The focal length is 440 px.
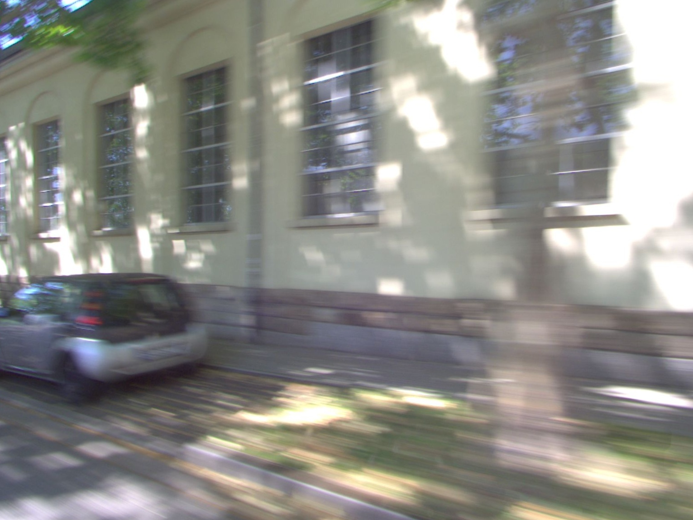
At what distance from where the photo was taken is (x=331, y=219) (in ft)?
25.5

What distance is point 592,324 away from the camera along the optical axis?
536cm

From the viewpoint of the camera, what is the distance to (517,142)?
3097 millimetres

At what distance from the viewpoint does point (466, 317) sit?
20.7 feet

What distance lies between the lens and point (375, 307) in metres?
7.17

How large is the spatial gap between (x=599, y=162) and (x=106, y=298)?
259 inches

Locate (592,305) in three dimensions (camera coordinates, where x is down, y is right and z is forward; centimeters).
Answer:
(55, 315, 548)

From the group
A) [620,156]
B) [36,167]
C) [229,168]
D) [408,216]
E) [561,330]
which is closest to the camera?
[561,330]

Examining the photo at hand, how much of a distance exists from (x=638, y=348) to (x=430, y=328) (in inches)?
106

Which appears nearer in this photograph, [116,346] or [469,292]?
[116,346]

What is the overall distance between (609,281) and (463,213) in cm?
210

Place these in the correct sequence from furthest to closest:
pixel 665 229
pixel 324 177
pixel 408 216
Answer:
1. pixel 324 177
2. pixel 408 216
3. pixel 665 229

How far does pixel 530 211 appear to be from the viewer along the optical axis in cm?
296

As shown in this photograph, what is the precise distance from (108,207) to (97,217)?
0.38 meters

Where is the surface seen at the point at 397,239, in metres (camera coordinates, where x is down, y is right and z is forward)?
(-0.30, 0.82, 7.04)

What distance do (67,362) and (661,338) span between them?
6.93m

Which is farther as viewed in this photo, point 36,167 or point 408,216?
point 36,167

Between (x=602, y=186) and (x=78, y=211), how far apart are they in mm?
12913

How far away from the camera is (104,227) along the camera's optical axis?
1251 centimetres

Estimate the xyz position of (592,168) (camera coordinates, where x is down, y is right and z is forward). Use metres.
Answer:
(-1.22, 3.41, 5.97)

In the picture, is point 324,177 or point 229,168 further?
point 229,168

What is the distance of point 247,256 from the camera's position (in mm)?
9001

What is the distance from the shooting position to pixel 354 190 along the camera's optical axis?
8244mm
